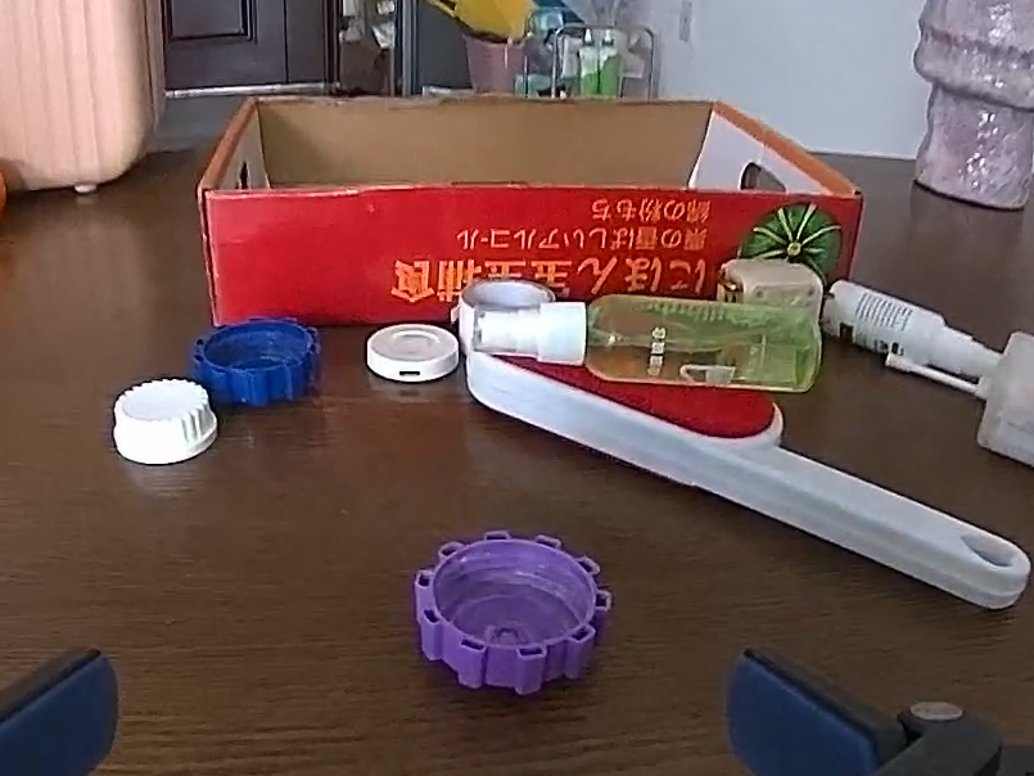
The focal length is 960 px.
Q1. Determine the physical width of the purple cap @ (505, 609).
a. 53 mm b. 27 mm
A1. a. 53 mm

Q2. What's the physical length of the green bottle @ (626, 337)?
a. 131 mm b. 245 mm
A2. a. 131 mm

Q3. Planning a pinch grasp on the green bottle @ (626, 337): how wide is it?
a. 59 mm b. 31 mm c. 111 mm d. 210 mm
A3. b. 31 mm

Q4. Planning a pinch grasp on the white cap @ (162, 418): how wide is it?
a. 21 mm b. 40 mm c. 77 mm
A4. b. 40 mm

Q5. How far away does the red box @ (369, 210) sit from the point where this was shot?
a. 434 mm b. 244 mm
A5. a. 434 mm

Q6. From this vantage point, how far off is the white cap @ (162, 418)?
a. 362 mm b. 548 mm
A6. a. 362 mm

